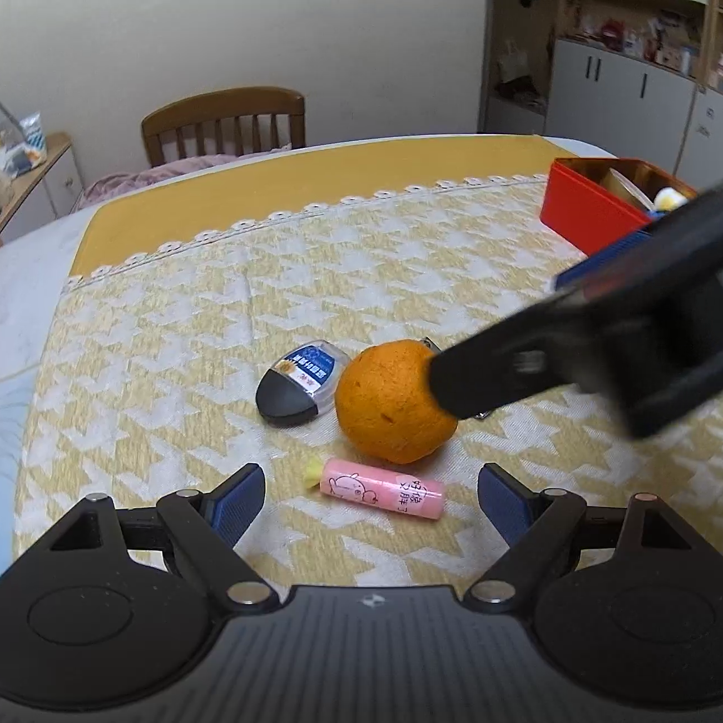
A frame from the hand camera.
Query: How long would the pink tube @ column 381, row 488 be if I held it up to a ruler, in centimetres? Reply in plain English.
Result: The real-world length of the pink tube @ column 381, row 488 comes to approximately 5.4 cm.
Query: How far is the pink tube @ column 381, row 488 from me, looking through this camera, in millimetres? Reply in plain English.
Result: Seen from the camera, the pink tube @ column 381, row 488 lies at a depth of 167 mm.
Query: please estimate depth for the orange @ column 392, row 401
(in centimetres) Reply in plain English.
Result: The orange @ column 392, row 401 sits 15.9 cm from the camera.
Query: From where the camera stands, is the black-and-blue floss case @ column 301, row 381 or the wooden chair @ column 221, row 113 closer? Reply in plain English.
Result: Of the black-and-blue floss case @ column 301, row 381 and the wooden chair @ column 221, row 113, the camera is closer to the black-and-blue floss case.
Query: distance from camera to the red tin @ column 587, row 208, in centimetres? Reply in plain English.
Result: The camera is separated from the red tin @ column 587, row 208 by 30.1 cm.
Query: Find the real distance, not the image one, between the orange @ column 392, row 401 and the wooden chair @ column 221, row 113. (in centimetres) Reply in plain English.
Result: A string stretched from the orange @ column 392, row 401 to the wooden chair @ column 221, row 113 would measure 104.4 cm.
